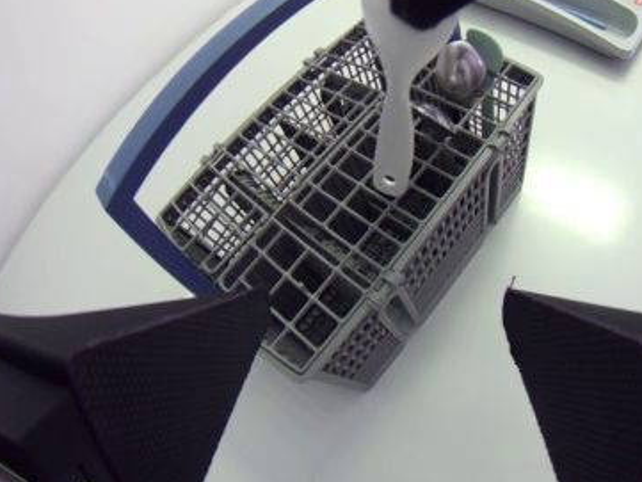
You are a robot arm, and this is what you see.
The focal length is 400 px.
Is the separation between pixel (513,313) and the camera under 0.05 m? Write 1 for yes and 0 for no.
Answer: 0
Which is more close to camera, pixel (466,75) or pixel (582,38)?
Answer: pixel (466,75)
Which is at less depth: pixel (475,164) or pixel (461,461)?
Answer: pixel (475,164)
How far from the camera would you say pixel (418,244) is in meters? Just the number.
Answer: 0.182
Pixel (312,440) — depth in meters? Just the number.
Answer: 0.274
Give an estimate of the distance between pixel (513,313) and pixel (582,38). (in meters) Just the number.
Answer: 0.395
